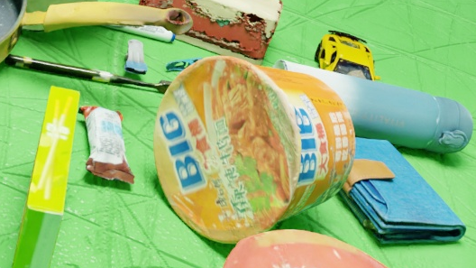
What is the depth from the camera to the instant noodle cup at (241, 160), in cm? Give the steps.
Opposite edges: (154, 148), (354, 148)
Actual size across the line of sight ≈ 17.0 cm
Apparent size = 354 − 154 = 200 px
Focal length ≈ 830 px
Distance from the camera = focal length × actual size ÷ apparent size = 830 × 17.0 ÷ 200 = 70.5 cm
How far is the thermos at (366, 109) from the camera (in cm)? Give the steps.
Opposite edges: (273, 66), (470, 113)
Actual size across the line of sight ≈ 21.8 cm
Apparent size = √((470 − 273)² + (113 − 66)²) = 203 px
Distance from the camera = focal length × actual size ÷ apparent size = 830 × 21.8 ÷ 203 = 89.1 cm
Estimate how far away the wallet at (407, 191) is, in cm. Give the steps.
Opposite edges: (357, 137), (453, 242)
Actual size across the line of sight ≈ 13.6 cm
Apparent size = √((453 − 357)² + (242 − 137)²) = 142 px
Distance from the camera = focal length × actual size ÷ apparent size = 830 × 13.6 ÷ 142 = 79.5 cm
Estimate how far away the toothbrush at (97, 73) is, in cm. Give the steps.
Opposite edges: (5, 59), (167, 88)
Actual size across the line of sight ≈ 17.1 cm
Apparent size = √((167 − 5)² + (88 − 59)²) = 165 px
Distance from the camera = focal length × actual size ÷ apparent size = 830 × 17.1 ÷ 165 = 86.0 cm
